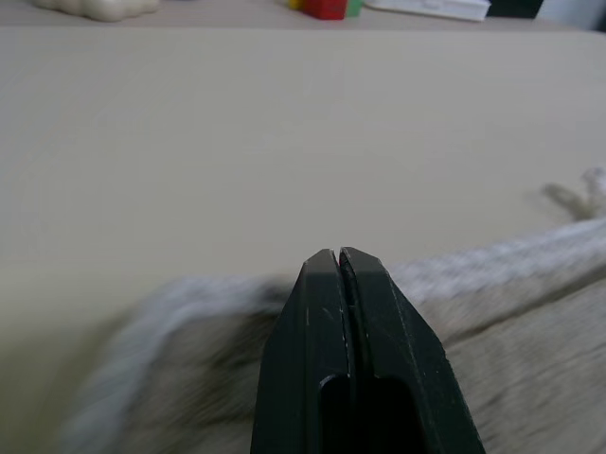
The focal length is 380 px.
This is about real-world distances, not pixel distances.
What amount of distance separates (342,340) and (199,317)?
0.122ft

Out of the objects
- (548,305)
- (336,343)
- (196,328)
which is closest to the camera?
(336,343)

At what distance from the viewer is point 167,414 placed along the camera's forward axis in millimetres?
73

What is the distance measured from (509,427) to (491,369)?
0.013 meters

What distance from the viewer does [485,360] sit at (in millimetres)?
89

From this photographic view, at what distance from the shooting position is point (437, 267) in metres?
0.111

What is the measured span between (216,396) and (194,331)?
0.048 ft

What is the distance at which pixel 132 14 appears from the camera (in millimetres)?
350

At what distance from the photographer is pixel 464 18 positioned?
587 mm

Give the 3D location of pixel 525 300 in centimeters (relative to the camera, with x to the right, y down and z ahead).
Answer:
(6.4, 2.1, 10.7)

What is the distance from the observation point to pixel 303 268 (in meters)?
0.084

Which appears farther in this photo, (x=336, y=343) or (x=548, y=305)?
(x=548, y=305)

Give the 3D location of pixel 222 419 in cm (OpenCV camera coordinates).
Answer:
(-1.6, 3.9, 7.5)

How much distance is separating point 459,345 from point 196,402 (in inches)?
2.48

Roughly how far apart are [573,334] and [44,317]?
0.463 feet

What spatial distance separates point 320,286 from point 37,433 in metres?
0.065

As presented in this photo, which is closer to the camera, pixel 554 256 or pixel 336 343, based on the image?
pixel 336 343

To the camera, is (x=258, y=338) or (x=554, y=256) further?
(x=554, y=256)

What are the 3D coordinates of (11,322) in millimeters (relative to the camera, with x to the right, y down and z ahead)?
(-74, 24, 93)

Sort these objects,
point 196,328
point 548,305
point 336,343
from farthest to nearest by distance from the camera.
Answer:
point 548,305
point 196,328
point 336,343

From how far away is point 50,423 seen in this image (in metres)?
0.074

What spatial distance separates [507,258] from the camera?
4.64 inches

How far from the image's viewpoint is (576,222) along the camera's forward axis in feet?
0.543
